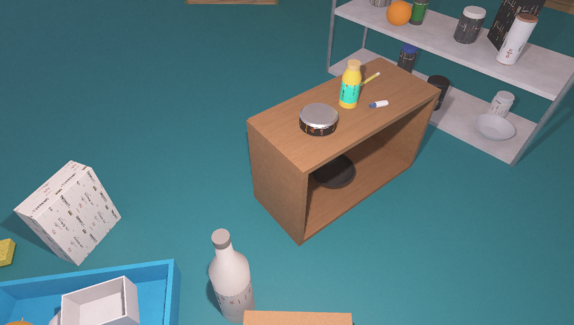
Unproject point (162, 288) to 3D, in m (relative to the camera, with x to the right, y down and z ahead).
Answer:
(-0.295, 0.296, 0.818)

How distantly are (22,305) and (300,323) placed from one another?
0.637m

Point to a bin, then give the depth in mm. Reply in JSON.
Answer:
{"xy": [102, 304], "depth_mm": 738}

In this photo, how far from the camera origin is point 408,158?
106.9 cm

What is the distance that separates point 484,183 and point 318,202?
0.517 metres

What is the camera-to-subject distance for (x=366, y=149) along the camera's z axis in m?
1.124

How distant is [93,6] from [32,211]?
1617mm

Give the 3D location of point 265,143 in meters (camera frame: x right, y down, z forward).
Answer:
(-0.049, -0.042, 0.775)

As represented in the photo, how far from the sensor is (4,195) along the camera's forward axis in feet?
3.310

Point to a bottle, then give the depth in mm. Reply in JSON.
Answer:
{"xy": [231, 278], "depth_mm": 625}

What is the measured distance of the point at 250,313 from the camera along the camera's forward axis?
0.693 m

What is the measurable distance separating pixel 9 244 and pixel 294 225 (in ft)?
2.346

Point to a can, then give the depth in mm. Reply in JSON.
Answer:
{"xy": [318, 119], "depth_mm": 748}

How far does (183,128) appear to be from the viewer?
121.2cm

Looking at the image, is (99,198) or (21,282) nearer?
(21,282)

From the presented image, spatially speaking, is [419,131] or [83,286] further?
[419,131]

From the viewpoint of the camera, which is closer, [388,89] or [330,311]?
[330,311]

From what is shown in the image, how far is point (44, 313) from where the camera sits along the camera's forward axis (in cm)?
77.8

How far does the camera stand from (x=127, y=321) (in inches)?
26.86

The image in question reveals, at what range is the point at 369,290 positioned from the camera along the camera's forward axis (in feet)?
2.688
